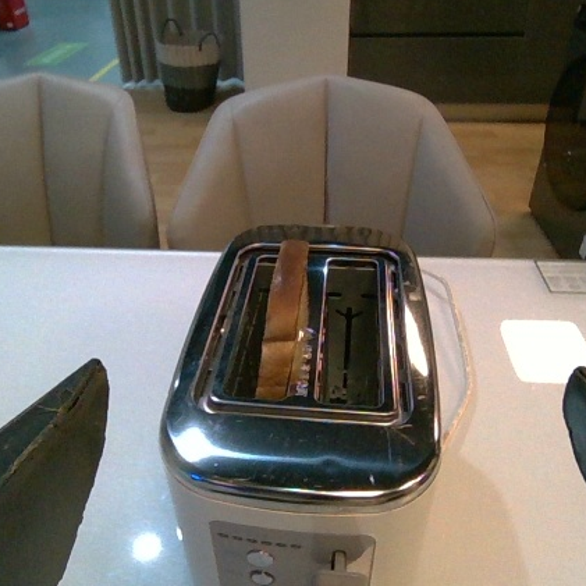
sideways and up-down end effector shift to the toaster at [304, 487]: 0.001 meters to the left / 0.162 meters down
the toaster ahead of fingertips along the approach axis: 0.102 meters
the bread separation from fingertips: 0.226 meters
